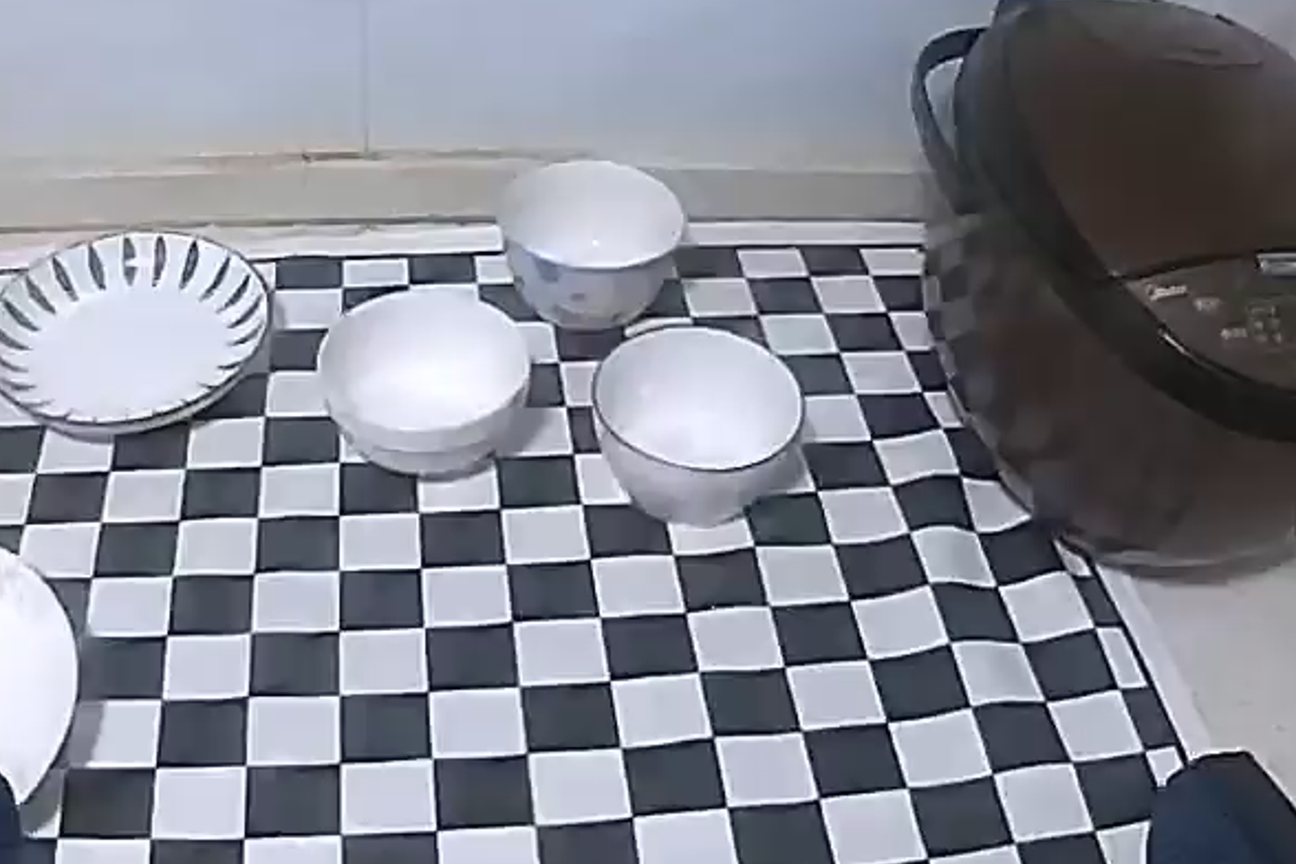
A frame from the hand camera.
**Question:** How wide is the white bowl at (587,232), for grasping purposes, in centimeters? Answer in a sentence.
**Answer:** The real-world width of the white bowl at (587,232) is close to 10.1 centimeters.

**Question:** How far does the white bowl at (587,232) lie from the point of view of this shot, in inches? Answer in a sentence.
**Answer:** The white bowl at (587,232) appears at a camera distance of 31.4 inches.

